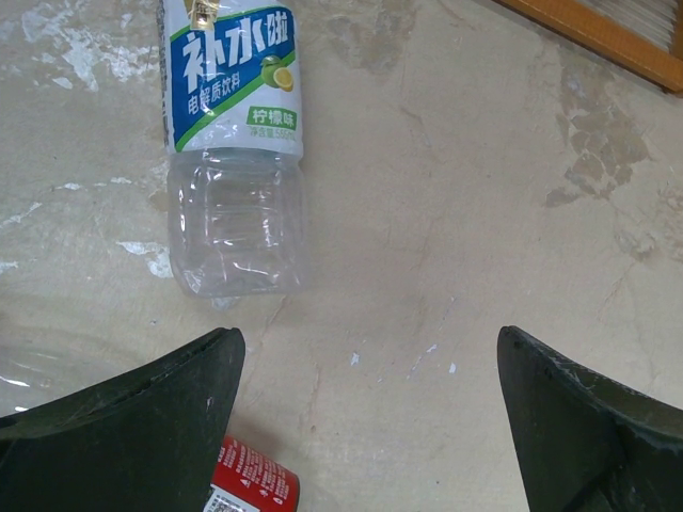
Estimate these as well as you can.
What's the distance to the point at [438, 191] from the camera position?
12.1 inches
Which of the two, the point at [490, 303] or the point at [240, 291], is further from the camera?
the point at [490, 303]
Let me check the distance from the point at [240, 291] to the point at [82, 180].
4.4 inches
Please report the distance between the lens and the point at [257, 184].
8.4 inches
